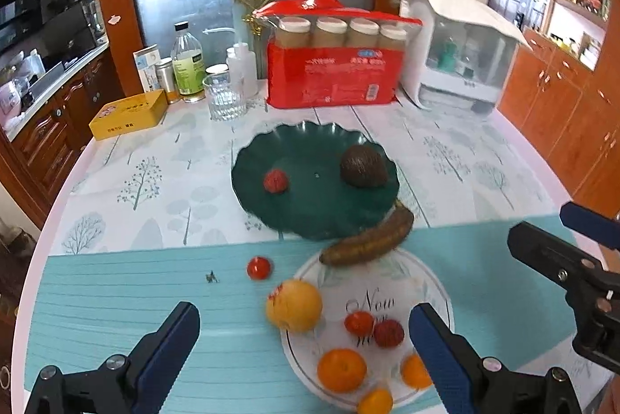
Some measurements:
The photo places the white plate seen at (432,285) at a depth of 30.7 cm.
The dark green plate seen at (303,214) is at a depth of 36.0 cm.
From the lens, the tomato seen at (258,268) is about 29.7 cm away.
